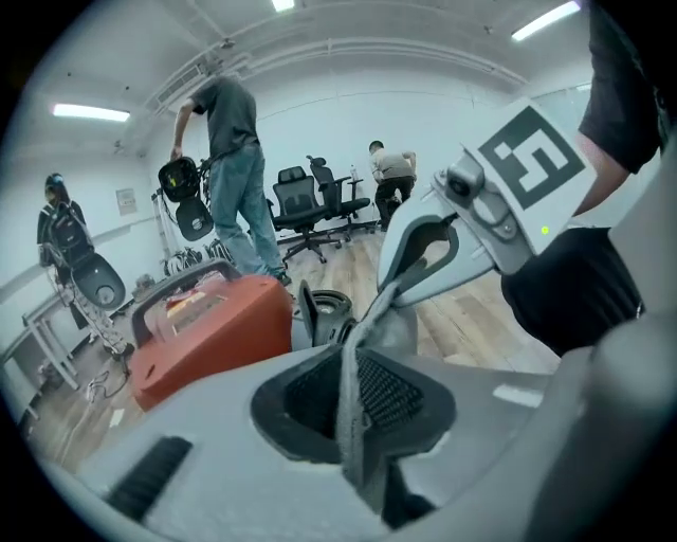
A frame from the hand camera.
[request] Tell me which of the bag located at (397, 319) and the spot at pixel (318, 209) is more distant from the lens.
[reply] the spot at pixel (318, 209)
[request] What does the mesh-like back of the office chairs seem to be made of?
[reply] It seems to be made of black mesh fabric.
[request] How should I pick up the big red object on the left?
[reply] By its handle on top.
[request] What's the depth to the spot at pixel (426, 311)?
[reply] around 0.63 m
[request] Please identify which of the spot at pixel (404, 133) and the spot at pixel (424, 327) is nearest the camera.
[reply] the spot at pixel (424, 327)
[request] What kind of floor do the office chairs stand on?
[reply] They stand on a light floor that looks like wood planks.
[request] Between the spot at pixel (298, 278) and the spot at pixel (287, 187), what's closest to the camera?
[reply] the spot at pixel (298, 278)
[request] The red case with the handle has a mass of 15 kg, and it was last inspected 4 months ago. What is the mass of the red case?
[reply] The red case has a mass of 15 kg.
